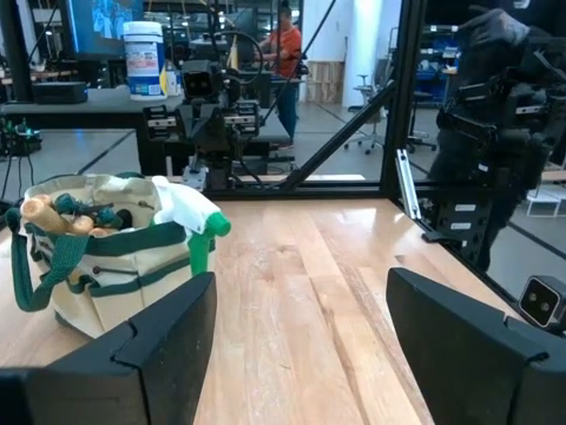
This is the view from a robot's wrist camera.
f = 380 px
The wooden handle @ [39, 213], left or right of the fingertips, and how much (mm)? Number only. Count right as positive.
-186
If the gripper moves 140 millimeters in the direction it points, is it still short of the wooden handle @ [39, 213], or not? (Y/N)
Y.
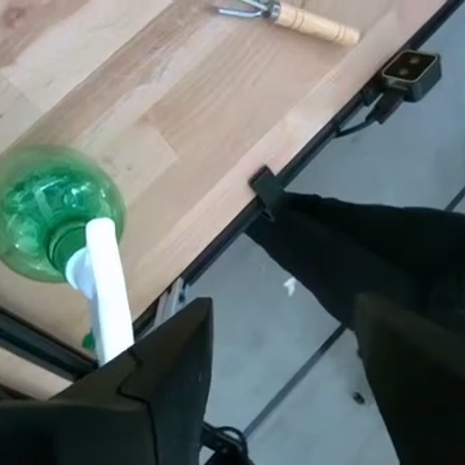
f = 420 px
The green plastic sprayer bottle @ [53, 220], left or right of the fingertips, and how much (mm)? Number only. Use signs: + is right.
-121
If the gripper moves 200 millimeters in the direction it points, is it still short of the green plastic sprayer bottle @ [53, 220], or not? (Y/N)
N.
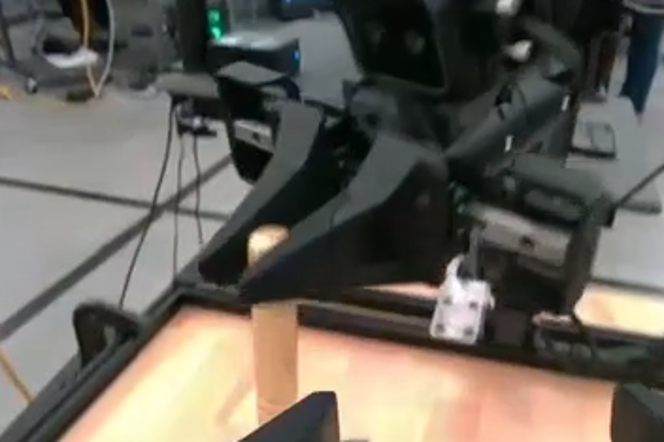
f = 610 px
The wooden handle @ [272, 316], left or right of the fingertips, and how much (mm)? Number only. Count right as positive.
-58
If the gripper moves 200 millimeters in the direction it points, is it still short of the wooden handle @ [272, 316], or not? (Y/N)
N.
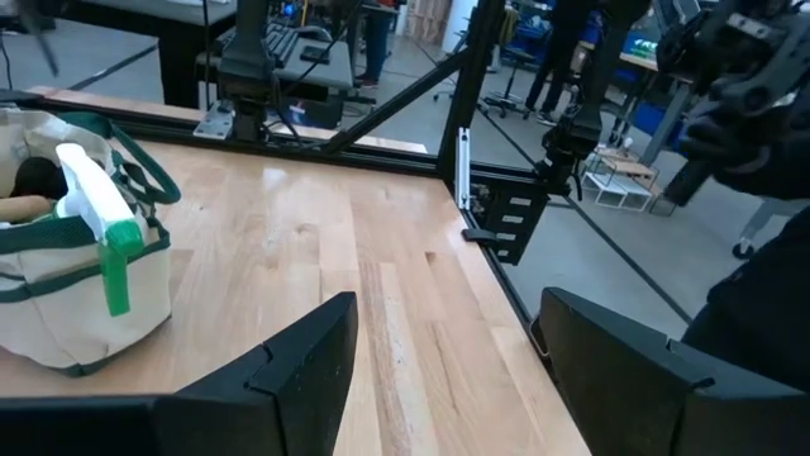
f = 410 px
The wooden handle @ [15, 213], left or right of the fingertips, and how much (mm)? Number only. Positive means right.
-277
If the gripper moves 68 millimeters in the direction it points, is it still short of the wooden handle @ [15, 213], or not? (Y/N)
Y.
